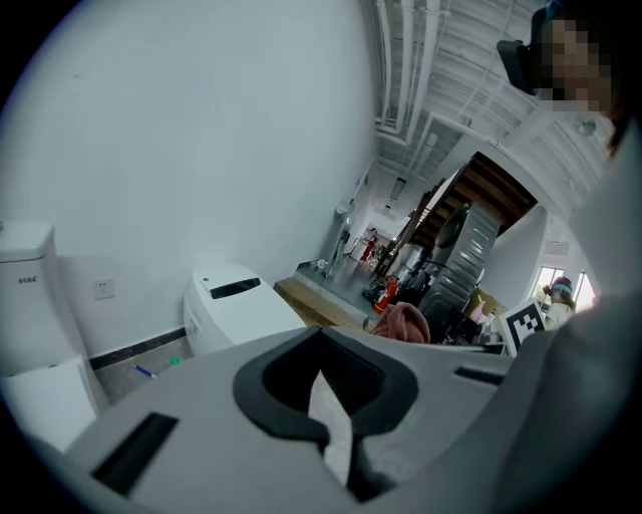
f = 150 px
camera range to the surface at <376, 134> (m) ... 1.8
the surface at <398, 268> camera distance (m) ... 2.3
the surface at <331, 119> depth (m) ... 0.9
